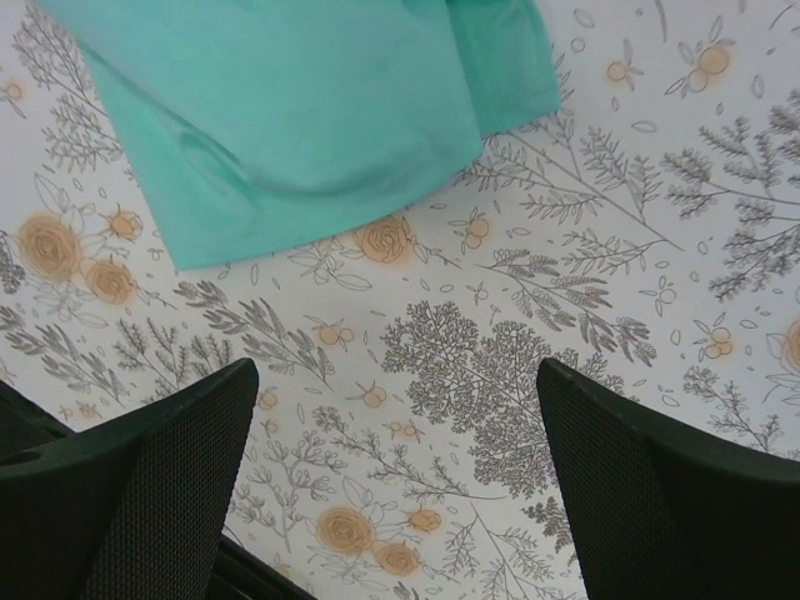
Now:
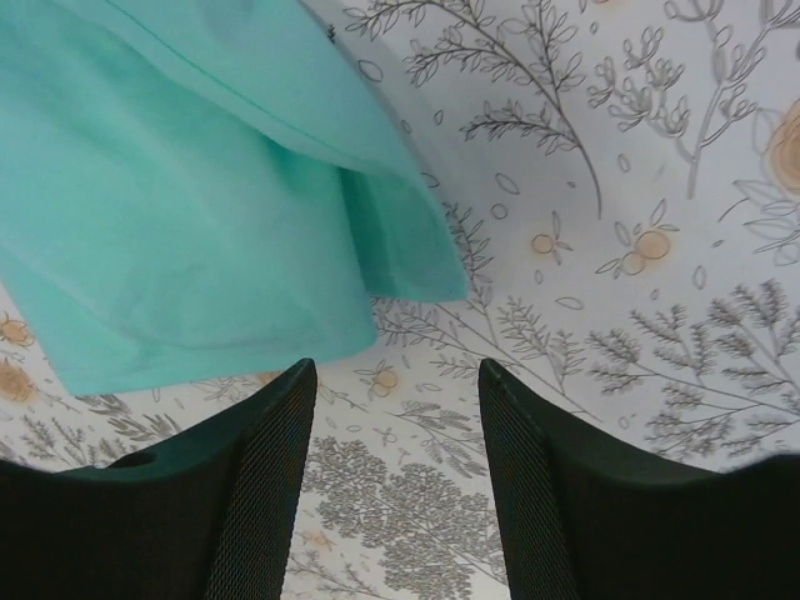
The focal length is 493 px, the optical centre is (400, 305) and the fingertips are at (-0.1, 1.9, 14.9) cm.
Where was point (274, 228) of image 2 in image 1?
[395, 52]
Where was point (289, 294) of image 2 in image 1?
[407, 117]
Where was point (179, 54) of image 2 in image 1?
out of view
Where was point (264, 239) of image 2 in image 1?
[384, 66]
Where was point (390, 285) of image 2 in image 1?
[487, 118]
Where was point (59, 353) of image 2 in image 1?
[173, 225]
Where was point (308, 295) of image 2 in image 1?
[422, 115]
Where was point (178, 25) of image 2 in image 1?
out of view
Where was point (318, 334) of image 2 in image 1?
[426, 158]
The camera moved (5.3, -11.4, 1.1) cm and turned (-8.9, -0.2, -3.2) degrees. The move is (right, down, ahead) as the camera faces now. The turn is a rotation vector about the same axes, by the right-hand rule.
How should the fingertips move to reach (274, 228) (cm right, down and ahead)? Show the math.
In image 1: (395, 52)
Lens distortion: small
Corrected for the turn = (395, 52) rotated by (8.9, 0.2, 3.2) degrees = (414, -54)
Shift in y = -54 - 228 = -282 px
Pixels from centre = -54 - 305 = -359 px
Depth = (focal length * move down - pixels from centre * move ahead) / shift = (493 * (-11.4) - (-359) * 1.1) / (-282) = (-5620.2 - (-394.9)) / (-282) = -5225.3 / (-282) = 18.5 cm
Right of the camera = (x - centre x) * depth / focal length = (274 - 400) * 18.5 / 493 = -4.7 cm
Down from the camera = (y - centre y) * depth / focal length = (228 - 305) * 18.5 / 493 = -2.9 cm
From the fingertips = (right, down, depth) - fingertips = (-4.7, -2.9, 18.5) - (-0.1, 1.9, 14.9) = (-4.6, -4.8, 3.6) cm
Between the fingers? no
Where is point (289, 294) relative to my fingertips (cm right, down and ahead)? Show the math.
In image 1: (407, 117)
Lens distortion: small
Corrected for the turn = (407, 117) rotated by (8.9, 0.2, 3.2) degrees = (423, 24)
Shift in y = 24 - 294 = -270 px
Pixels from centre = 24 - 305 = -281 px
Depth = (focal length * move down - pixels from centre * move ahead) / shift = (493 * (-11.4) - (-281) * 1.1) / (-270) = (-5620.2 - (-309.1)) / (-270) = -5311.1 / (-270) = 19.7 cm
Right of the camera = (x - centre x) * depth / focal length = (289 - 400) * 19.7 / 493 = -4.4 cm
Down from the camera = (y - centre y) * depth / focal length = (294 - 305) * 19.7 / 493 = -0.4 cm
From the fingertips = (right, down, depth) - fingertips = (-4.4, -0.4, 19.7) - (-0.1, 1.9, 14.9) = (-4.3, -2.3, 4.8) cm
Between the fingers? no
